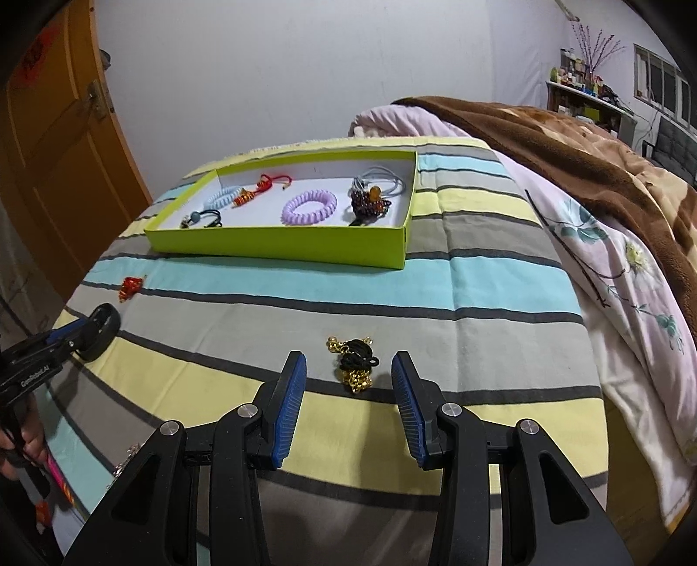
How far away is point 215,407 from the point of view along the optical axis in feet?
0.407

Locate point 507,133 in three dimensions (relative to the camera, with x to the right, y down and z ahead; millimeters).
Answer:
(351, -334, 448)

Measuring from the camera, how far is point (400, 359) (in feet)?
0.356

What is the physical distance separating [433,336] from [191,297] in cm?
18.2

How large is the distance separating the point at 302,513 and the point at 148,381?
0.135 m

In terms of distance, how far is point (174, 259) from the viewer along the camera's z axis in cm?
23.5

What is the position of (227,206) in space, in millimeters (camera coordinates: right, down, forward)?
(-145, -92, 290)

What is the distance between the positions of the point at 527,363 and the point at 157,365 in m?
0.234

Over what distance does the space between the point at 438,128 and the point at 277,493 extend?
0.605 metres

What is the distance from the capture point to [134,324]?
0.180 m

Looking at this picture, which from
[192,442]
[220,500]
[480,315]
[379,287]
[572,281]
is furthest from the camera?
[572,281]

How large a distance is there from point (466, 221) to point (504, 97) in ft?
6.139

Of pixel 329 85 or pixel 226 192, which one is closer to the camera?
pixel 226 192

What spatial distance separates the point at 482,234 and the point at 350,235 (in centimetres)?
10.5

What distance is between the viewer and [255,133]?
1.109 metres

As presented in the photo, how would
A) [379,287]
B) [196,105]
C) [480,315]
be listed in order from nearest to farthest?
[480,315]
[379,287]
[196,105]

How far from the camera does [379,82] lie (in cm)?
108.6

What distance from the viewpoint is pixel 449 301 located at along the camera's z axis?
15.4 cm

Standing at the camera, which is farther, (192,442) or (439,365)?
(439,365)

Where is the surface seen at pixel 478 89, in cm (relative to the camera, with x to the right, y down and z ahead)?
(80.7, -121.7, 119.9)

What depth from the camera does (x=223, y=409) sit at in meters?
0.123

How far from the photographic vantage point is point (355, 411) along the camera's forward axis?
0.386 ft

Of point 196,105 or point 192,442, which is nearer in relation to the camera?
point 192,442
